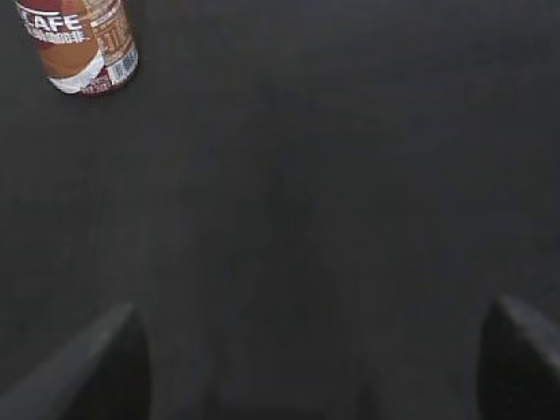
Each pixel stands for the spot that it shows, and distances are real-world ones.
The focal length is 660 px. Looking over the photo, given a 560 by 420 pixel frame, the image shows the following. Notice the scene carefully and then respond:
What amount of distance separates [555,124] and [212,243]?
8.00 inches

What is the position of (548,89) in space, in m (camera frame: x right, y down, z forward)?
(0.159, -0.071, 0.384)

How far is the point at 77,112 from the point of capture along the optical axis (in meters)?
0.395

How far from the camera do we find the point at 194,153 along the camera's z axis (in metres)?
0.370

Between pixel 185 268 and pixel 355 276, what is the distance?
0.273 feet

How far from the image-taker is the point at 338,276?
1.045 feet

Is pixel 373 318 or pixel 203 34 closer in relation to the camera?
pixel 373 318

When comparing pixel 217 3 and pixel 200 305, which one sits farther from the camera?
pixel 217 3

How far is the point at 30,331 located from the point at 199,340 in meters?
0.078

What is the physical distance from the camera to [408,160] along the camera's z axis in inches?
14.11

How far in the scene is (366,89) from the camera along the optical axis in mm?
393

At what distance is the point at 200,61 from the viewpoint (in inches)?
16.37

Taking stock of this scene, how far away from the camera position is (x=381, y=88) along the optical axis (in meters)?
0.393

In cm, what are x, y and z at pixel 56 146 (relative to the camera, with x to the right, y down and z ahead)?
(-12.4, -3.5, 38.0)

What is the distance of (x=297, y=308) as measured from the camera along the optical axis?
1.017ft

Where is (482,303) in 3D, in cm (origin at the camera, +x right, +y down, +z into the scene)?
(9.5, 4.4, 30.5)

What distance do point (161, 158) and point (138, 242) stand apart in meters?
0.055

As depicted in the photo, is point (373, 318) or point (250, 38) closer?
point (373, 318)

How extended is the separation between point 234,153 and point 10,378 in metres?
0.156

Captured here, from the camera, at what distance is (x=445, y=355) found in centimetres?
29.2

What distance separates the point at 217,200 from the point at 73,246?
7.5cm
